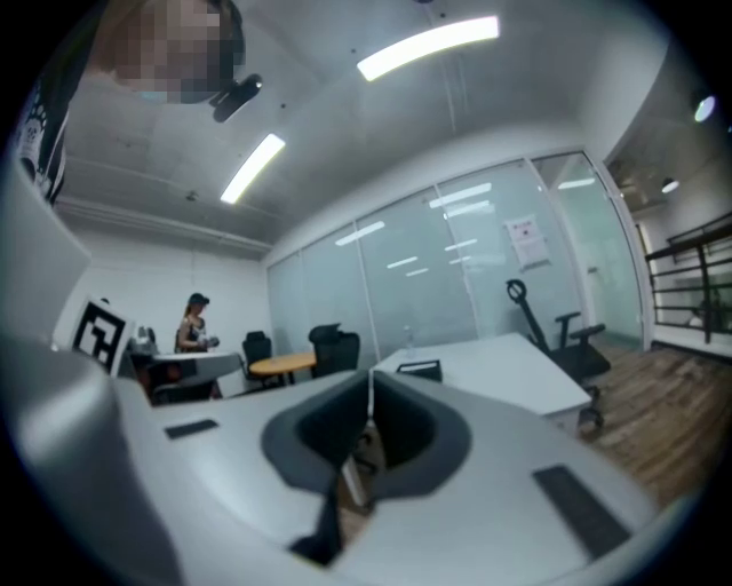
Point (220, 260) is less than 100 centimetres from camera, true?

no

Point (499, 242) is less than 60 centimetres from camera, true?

no

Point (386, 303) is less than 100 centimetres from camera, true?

no

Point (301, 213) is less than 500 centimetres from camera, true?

yes

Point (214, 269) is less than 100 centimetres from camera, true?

no

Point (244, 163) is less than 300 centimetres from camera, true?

yes

